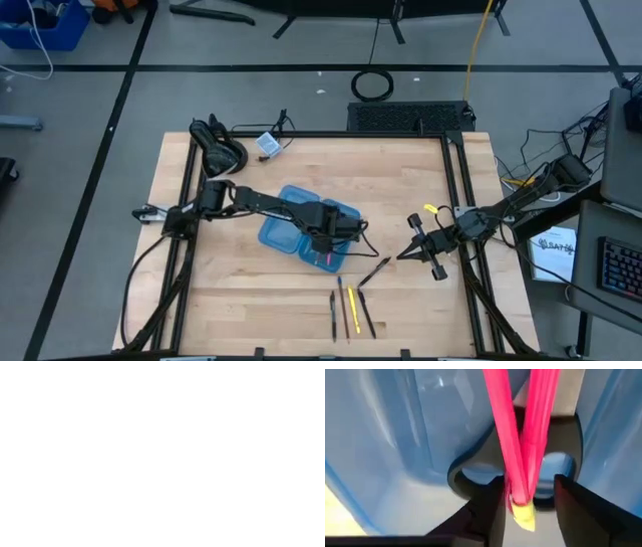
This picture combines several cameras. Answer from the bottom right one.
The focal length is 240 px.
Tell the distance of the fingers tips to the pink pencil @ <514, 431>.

about 28 millimeters

